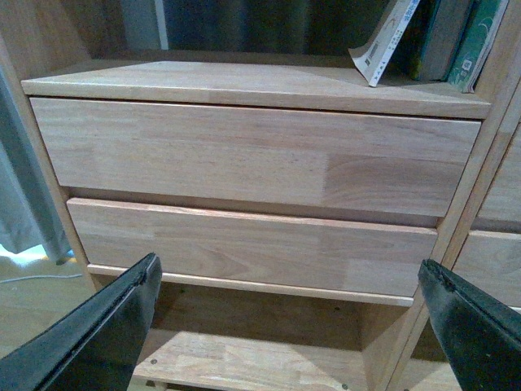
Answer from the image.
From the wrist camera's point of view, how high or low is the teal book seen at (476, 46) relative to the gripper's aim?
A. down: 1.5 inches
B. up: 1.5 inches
B.
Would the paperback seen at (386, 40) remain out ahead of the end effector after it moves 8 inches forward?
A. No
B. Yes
B.
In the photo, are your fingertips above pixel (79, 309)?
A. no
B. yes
B.
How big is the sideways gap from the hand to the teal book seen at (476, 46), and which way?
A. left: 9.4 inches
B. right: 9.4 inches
B.
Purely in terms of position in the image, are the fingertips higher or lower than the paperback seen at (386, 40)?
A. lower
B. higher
A.
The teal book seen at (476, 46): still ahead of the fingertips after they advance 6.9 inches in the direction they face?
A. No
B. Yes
B.
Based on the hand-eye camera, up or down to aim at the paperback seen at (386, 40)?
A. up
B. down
A.
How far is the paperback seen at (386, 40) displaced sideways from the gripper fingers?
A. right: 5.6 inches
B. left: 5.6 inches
A.
